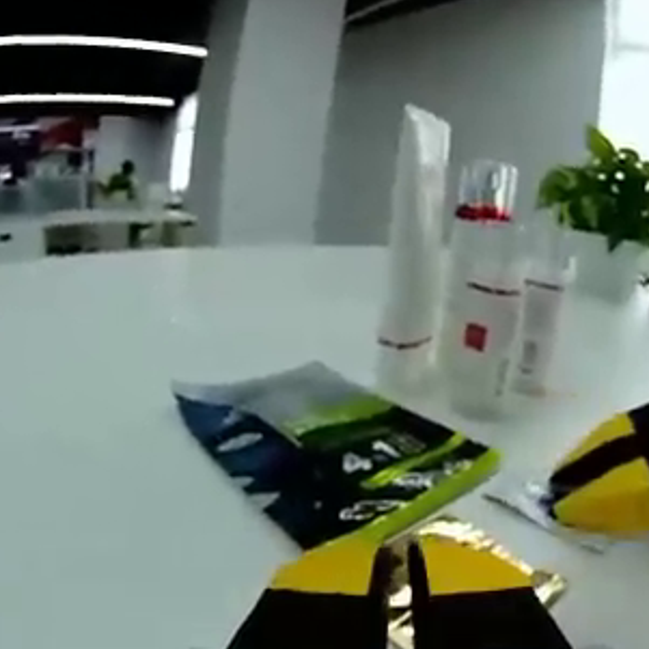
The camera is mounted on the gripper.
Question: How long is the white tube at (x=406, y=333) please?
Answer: around 18.3 cm

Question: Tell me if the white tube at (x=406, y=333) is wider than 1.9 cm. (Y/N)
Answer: Y

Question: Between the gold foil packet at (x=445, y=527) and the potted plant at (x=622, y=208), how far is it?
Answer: It's about 89.8 cm.

